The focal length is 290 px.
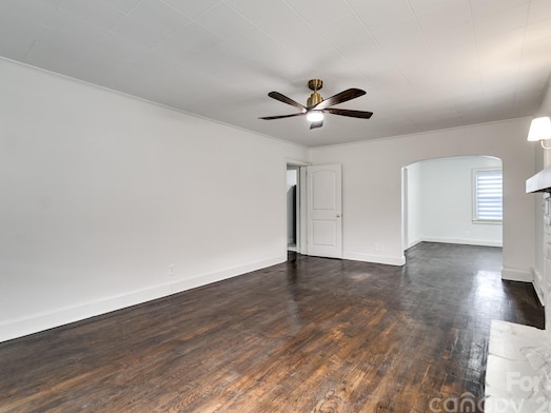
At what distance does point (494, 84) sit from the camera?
3165 mm

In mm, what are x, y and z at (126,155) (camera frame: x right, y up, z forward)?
(-1785, 612, 3466)

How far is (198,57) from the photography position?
257 cm

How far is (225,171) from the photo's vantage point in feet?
15.4

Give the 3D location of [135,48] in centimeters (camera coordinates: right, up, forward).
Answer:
(-118, 133, 244)

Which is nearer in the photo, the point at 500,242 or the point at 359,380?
the point at 359,380

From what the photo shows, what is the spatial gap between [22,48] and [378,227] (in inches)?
221

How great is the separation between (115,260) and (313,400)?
2678 mm

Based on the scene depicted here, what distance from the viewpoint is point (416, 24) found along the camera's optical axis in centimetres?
211

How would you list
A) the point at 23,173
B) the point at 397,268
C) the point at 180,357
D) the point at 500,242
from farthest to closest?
the point at 500,242 → the point at 397,268 → the point at 23,173 → the point at 180,357

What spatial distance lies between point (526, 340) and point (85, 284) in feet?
13.2

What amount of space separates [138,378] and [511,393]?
2.32 metres

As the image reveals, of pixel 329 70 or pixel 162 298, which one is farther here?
pixel 162 298

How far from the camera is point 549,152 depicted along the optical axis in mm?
3092

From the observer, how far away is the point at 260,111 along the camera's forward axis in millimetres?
4007

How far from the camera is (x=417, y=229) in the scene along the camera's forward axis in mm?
8268

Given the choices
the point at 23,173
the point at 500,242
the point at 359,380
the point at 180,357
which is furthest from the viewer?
the point at 500,242

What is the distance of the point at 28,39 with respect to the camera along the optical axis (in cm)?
231

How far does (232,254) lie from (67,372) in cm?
283

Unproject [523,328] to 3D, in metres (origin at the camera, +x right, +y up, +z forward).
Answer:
(2.02, -0.99, 2.31)

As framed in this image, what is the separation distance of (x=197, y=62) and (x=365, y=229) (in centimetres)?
450

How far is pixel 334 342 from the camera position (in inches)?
97.9

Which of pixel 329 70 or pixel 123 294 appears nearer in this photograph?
pixel 329 70
